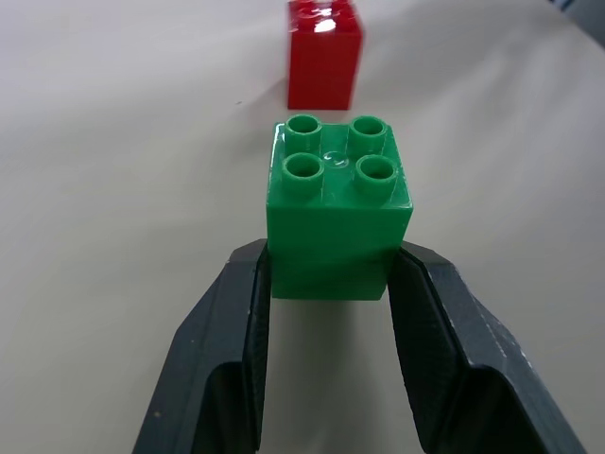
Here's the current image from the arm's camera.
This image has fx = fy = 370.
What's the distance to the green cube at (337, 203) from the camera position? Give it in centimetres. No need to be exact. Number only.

8

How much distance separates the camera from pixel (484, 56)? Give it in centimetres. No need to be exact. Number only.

21

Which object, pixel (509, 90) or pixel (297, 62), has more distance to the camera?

pixel (509, 90)

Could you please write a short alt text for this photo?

A robot gripper holds a green toy brick above a pale surface, with a red block behind it.

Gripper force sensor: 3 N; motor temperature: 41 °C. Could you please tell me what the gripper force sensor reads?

It reads 3 N.

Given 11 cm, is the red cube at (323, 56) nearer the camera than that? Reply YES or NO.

NO

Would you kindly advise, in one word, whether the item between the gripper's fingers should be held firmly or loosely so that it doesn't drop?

Firmly

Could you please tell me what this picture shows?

The picture shows two dark gripper fingers holding a green toy brick with four round studs, with a glossy red block behind it on a pale surface.

